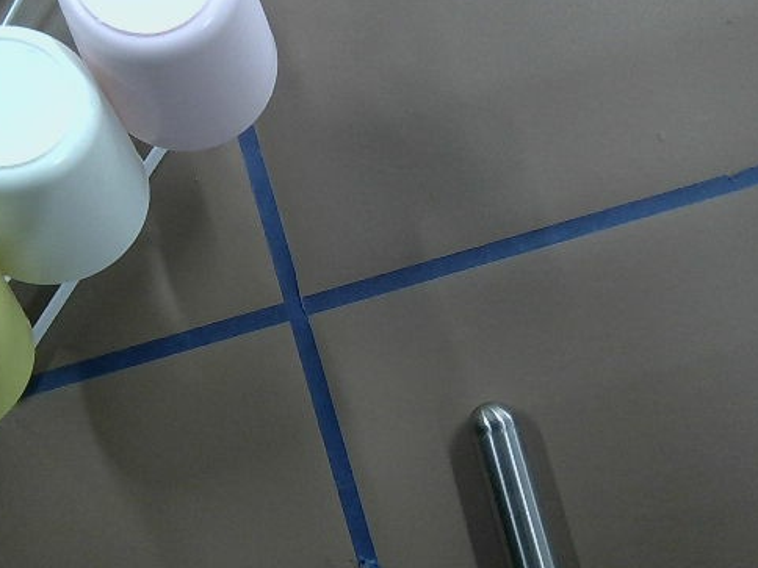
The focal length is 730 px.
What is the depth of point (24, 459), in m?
0.37
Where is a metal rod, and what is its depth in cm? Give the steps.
Pixel: (500, 443)
Edge pixels: (505, 530), (541, 520)
Apparent span = √((541 - 505)² + (530 - 520)²) = 37 px
Physical span ≈ 1.8 cm
Distance from the camera = focal length · physical span / apparent span = 730 · 1.8 / 37 = 35.5 cm
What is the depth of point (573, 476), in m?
0.36
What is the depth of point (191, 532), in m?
0.36
